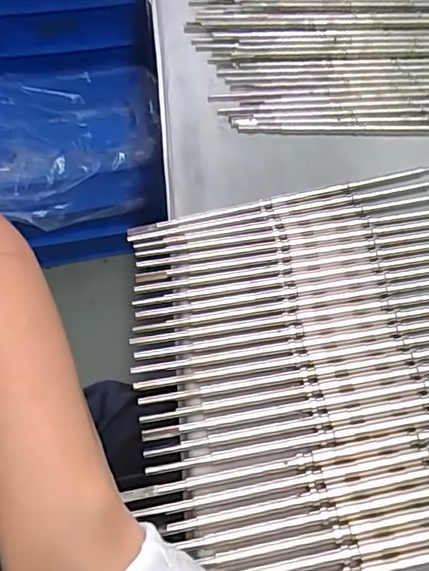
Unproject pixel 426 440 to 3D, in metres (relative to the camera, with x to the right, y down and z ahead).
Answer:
(0.129, 0.094, 0.293)

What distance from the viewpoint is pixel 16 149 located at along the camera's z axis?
3.755 ft

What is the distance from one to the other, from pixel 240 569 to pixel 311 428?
8.2 cm

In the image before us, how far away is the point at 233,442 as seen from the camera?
304mm

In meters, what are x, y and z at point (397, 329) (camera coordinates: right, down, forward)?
(0.125, 0.030, 0.326)

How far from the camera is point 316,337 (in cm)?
32.8

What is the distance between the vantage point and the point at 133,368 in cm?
32.9

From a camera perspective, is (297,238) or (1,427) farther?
(297,238)

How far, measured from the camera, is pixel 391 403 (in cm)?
30.3

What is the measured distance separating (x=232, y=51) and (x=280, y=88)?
0.066 m

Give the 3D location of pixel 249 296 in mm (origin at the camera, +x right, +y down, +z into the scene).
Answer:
(26, 7, 346)

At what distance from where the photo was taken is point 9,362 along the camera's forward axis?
0.840ft

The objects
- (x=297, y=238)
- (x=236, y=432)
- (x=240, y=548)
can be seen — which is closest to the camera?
(x=240, y=548)

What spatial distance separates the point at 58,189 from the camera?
97.3cm

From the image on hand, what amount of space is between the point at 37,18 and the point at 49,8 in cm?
3.8

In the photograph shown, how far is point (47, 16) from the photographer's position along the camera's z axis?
1.085 meters

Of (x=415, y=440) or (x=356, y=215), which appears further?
(x=356, y=215)

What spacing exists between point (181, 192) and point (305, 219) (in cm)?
11.0

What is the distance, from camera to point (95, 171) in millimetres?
981

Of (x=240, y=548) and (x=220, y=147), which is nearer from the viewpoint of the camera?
(x=240, y=548)

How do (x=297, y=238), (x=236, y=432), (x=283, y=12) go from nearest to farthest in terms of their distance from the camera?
(x=236, y=432)
(x=297, y=238)
(x=283, y=12)

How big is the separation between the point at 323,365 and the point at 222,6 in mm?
389
